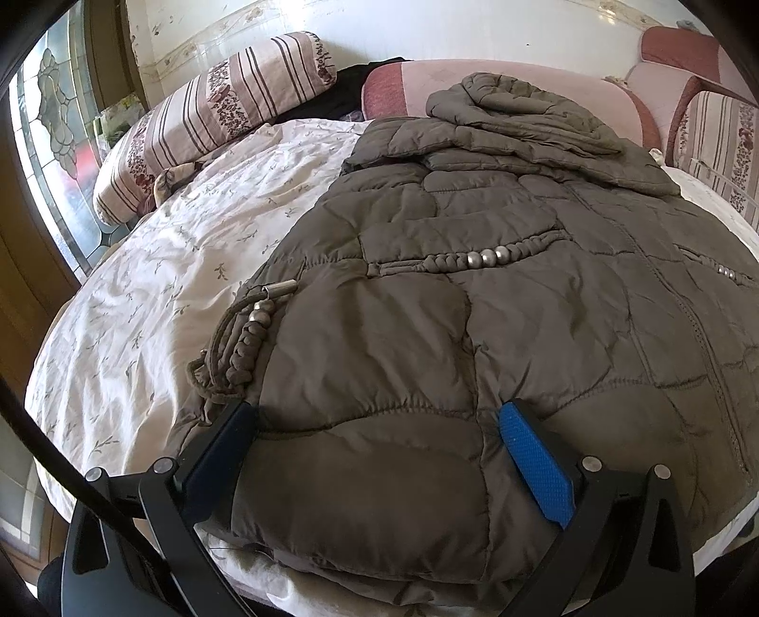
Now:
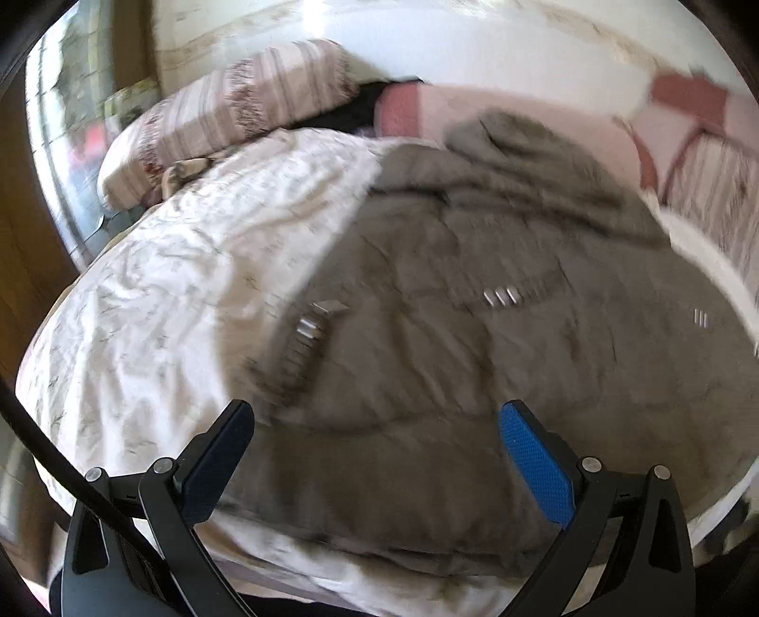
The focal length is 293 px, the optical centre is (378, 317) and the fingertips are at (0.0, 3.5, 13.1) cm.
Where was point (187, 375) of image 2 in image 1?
[149, 372]
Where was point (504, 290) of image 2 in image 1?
[491, 251]
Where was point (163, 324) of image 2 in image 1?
[141, 325]
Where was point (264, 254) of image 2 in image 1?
[239, 244]
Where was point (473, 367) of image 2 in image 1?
[445, 348]
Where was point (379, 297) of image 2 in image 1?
[340, 271]
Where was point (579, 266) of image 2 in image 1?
[581, 220]
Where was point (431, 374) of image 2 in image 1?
[390, 358]
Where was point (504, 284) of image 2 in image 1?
[492, 245]
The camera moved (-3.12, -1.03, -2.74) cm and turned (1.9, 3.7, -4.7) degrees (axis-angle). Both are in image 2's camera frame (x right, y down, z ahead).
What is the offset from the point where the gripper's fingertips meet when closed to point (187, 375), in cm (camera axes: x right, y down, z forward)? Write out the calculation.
Match in image 1: (149, 372)
Lens distortion: too large to triangulate
Depth by eye ≈ 15.5 cm
Right of the camera ≈ -12.1 cm
Down from the camera ≈ 3.7 cm
Offset = (right, down, depth) - fingertips = (-12.1, 3.7, 15.5) - (0.0, 3.5, 13.1) = (-12.1, 0.2, 2.4) cm
Between the fingers? no
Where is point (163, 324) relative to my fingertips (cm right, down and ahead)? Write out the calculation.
Match in image 1: (141, 325)
Lens distortion: too large to triangulate
Depth by eye ≈ 21.1 cm
Right of the camera ≈ -19.2 cm
Down from the camera ≈ 0.7 cm
Offset = (right, down, depth) - fingertips = (-19.2, 0.7, 21.1) - (0.0, 3.5, 13.1) = (-19.2, -2.8, 8.0) cm
Between the fingers? no
